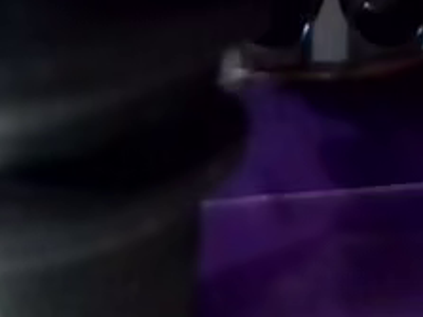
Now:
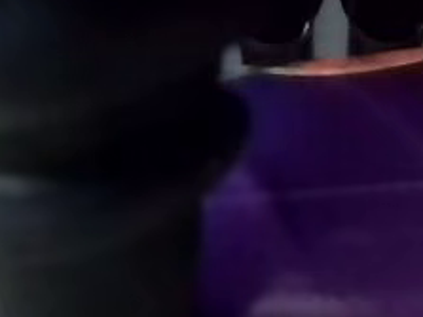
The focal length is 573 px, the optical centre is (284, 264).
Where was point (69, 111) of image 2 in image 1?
on the gripper
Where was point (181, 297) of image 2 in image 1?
on the gripper
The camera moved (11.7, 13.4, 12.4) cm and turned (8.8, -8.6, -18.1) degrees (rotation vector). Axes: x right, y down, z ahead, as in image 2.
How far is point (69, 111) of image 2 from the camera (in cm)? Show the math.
Same point in image 1: it moves with the camera, so can't triangulate
Depth ≈ 4.6 cm
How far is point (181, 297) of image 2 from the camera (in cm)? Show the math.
Same point in image 1: it moves with the camera, so can't triangulate
Depth ≈ 6.4 cm
